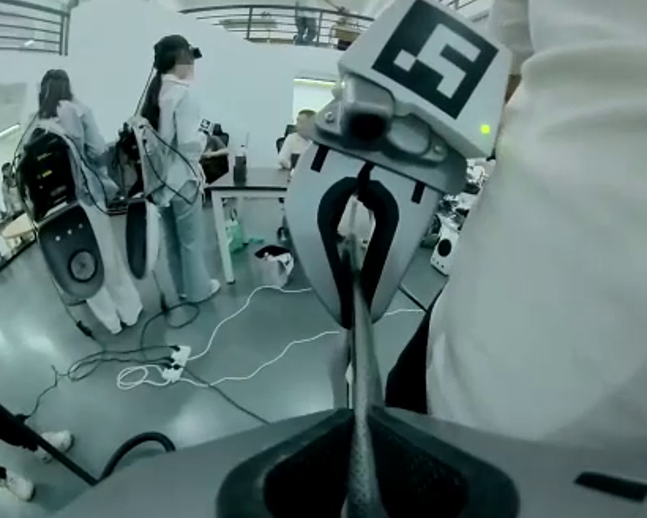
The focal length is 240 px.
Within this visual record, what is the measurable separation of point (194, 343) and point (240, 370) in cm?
42.4

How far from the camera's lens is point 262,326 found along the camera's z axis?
1.703m

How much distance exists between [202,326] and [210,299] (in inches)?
13.09

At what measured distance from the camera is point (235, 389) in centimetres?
123.1

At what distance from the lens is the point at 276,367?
1393mm

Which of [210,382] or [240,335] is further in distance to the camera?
[240,335]

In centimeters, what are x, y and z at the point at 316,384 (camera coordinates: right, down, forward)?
(-5.7, 74.3, 129.7)

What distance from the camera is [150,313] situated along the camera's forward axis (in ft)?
5.710

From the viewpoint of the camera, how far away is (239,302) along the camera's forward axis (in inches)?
75.87

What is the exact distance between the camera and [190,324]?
1665 millimetres

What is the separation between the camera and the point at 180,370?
129.5 cm

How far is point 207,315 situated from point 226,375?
61.8 cm

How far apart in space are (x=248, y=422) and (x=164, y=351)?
816 millimetres

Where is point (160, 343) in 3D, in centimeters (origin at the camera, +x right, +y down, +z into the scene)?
(-117.8, 55.3, 148.5)

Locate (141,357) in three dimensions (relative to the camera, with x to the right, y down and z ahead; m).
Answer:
(-1.266, 0.616, 1.361)

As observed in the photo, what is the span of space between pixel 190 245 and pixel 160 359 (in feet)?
2.682

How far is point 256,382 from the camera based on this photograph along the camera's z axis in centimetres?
128.1

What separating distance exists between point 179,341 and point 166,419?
1.911 ft

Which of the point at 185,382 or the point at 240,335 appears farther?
the point at 240,335

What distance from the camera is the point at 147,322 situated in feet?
5.419
